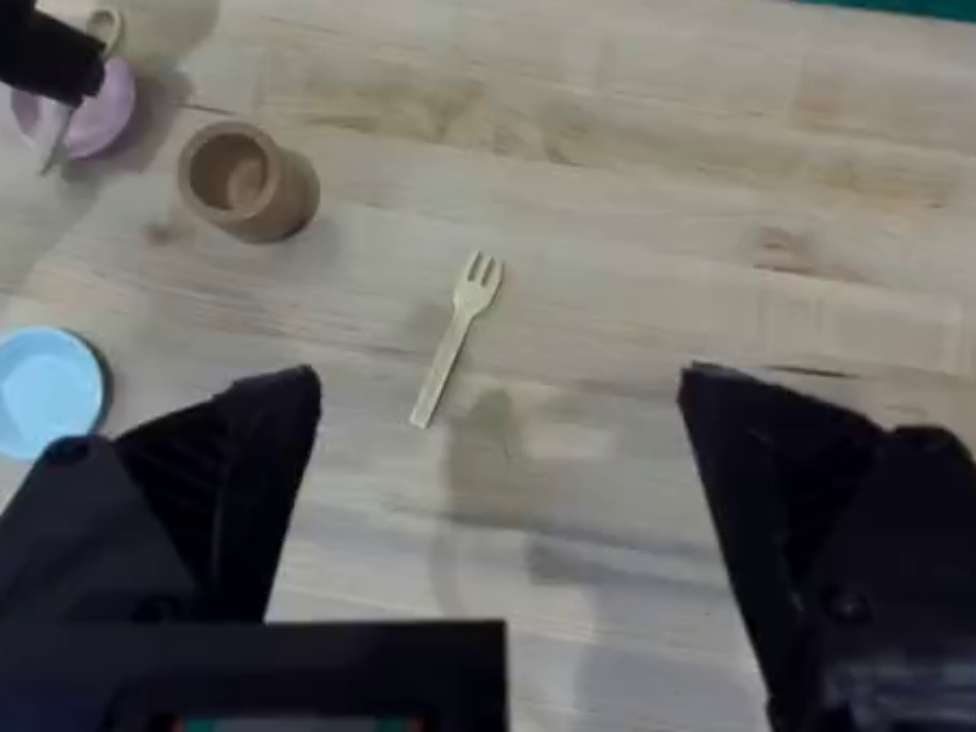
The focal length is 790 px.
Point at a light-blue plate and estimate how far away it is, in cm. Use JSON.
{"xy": [40, 373], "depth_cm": 47.8}
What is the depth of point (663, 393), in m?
0.475
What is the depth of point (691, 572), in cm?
46.5
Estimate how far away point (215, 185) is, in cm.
45.9
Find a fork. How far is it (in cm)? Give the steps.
Location: (481, 276)
Edge pixels: (417, 427), (491, 256)
Apparent size = sqrt((491 - 417)**2 + (427 - 256)**2) = 186 px
Physical size ~ 11.3 cm
Depth = focal length * physical size / apparent size = 790 * 11.3 / 186 = 48.0 cm
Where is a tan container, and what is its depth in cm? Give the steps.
Location: (247, 180)
Edge pixels: (185, 148), (309, 218)
Apparent size = sqrt((309 - 185)**2 + (218 - 148)**2) = 142 px
Physical size ~ 7.9 cm
Depth = focal length * physical size / apparent size = 790 * 7.9 / 142 = 44.0 cm
